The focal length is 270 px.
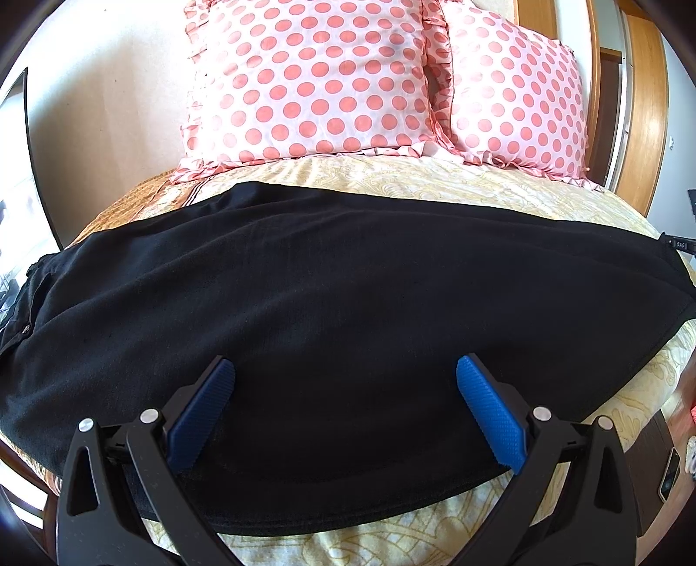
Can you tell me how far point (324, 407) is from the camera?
100 mm

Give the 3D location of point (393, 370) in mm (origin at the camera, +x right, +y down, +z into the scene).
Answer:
(20, 38, 112)

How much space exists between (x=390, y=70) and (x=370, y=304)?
1.404 ft

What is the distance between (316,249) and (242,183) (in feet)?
0.385

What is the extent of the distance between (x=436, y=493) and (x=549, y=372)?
87 millimetres

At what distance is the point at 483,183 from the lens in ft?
1.031

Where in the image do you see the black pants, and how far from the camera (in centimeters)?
(339,304), 13.1 centimeters

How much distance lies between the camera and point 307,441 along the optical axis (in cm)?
9.0

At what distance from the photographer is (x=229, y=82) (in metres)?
0.317

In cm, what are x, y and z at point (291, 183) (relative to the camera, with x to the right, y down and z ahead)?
(-6.5, -11.7, 29.3)

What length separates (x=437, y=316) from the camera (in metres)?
0.132

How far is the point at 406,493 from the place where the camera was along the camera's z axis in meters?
0.074

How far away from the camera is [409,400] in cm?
10.3

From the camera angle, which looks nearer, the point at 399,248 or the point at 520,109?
the point at 399,248

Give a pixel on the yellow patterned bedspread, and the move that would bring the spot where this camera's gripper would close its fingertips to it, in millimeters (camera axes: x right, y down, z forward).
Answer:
(435, 183), offset (109, -160, 172)

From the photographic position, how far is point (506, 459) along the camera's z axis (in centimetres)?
5.7

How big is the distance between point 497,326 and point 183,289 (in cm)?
17.8

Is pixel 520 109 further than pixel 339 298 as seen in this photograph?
Yes

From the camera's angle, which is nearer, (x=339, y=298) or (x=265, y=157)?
(x=339, y=298)
